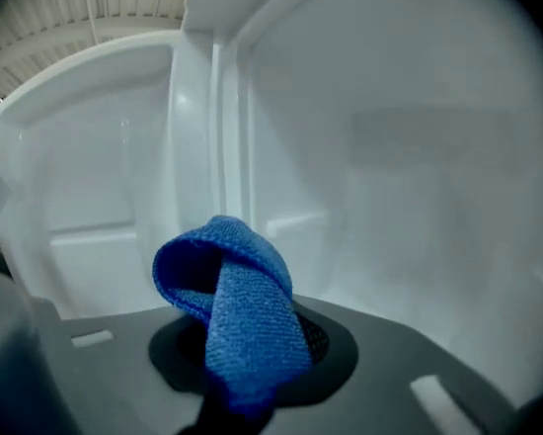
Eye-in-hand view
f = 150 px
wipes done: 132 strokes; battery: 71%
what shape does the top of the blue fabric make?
a curled loop
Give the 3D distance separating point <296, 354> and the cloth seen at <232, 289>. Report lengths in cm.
4
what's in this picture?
a blue cloth bunched up in front of the camera, with glossy white molded walls behind it and a dark grey surface with a black piece around the cloth.
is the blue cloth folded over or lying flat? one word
folded
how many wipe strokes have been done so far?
132 strokes
